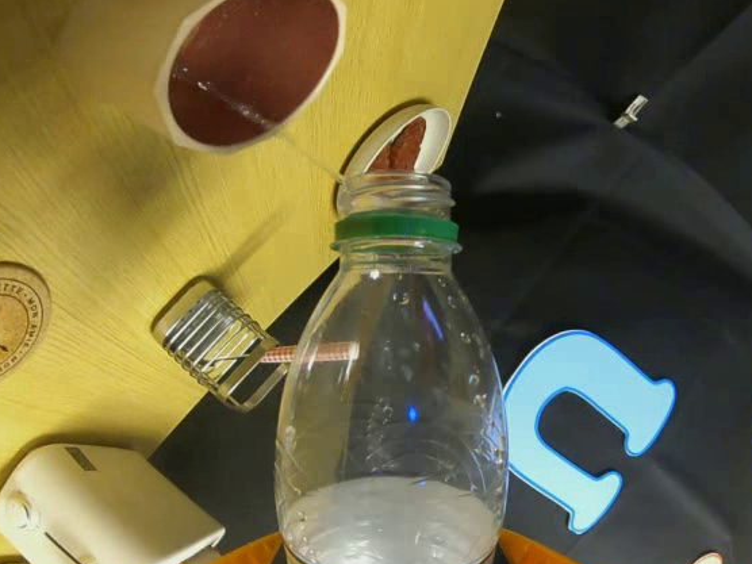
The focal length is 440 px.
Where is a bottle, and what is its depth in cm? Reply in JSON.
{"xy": [391, 453], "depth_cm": 9.5}
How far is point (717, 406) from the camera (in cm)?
70.2
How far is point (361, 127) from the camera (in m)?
0.403
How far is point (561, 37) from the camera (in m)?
0.673
